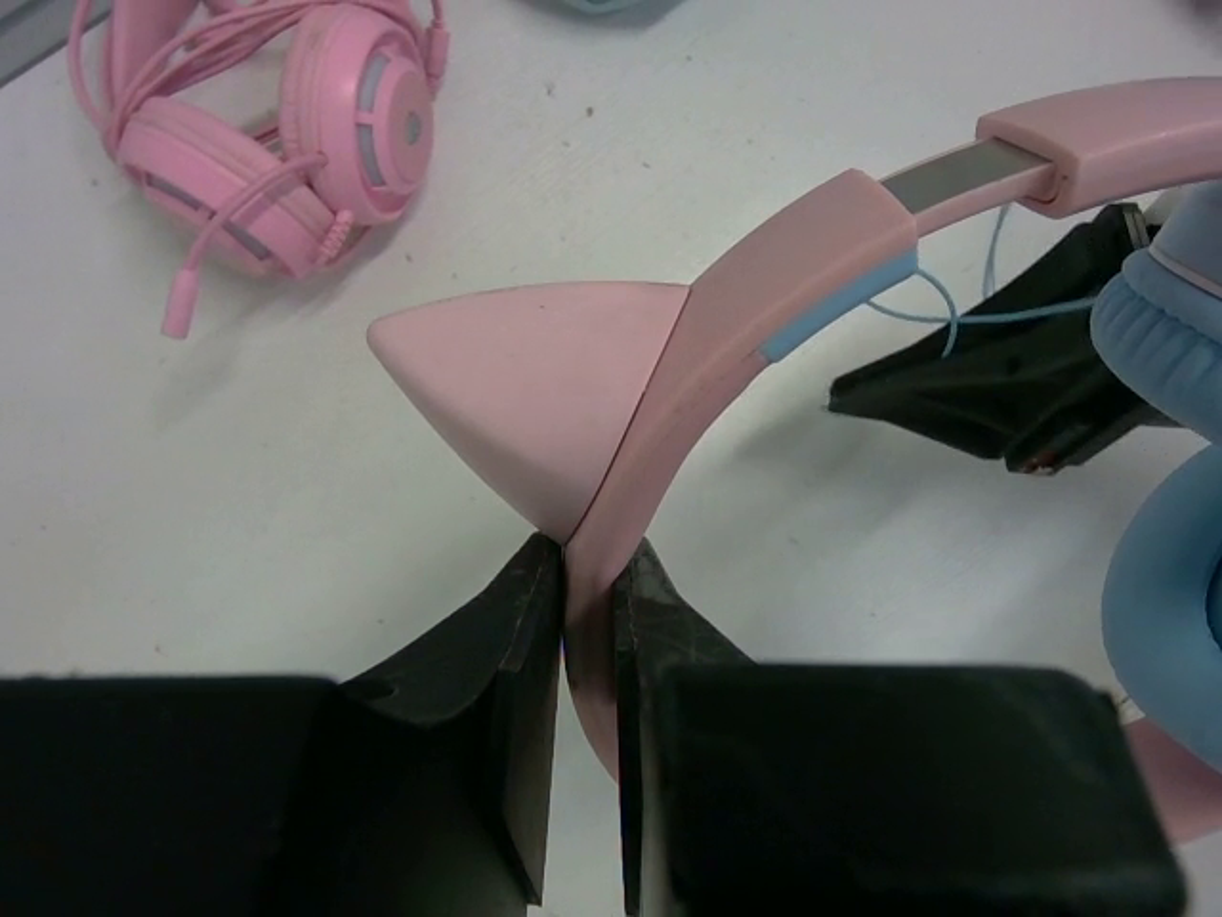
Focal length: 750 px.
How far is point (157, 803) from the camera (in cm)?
3.1
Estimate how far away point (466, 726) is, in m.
0.060
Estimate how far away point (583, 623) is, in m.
0.127
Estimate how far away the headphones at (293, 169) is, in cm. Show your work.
Actual span ≈ 13.8 cm
Opposite edges: (123, 169), (424, 169)
Apparent span = 424 − 123 = 301 px
Depth = focal length × actual span / apparent span = 750 × 13.8 / 301 = 34.4 cm
